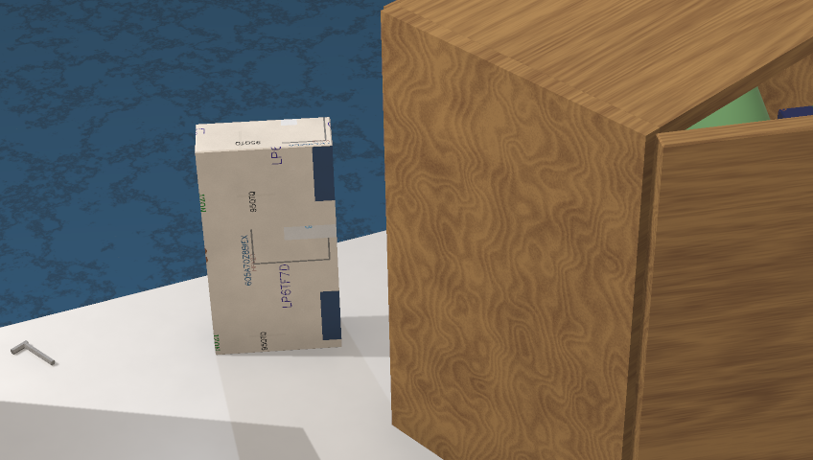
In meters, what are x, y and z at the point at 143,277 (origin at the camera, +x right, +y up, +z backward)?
(-0.425, -0.077, -2.780)

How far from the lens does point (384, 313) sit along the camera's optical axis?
1.33 m

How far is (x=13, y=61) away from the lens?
3.37m

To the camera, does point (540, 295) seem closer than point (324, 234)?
Yes

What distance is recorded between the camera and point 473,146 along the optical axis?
1.02 metres

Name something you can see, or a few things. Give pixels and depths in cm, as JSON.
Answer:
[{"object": "box", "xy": [269, 234], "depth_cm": 123.3}]

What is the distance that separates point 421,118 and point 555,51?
0.10 m

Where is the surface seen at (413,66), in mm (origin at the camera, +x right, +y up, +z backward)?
(4, 98, -1035)

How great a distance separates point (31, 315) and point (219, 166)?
1583 mm

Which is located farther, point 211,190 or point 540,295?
point 211,190

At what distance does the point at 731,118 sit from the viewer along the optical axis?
113.1cm

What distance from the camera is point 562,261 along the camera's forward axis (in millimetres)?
1009

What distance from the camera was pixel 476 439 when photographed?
115.3 cm

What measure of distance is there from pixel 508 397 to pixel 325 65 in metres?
2.28

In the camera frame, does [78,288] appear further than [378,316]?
Yes

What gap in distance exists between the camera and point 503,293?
1.06 meters

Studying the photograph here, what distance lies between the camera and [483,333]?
109.7 centimetres

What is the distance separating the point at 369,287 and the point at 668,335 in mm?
418
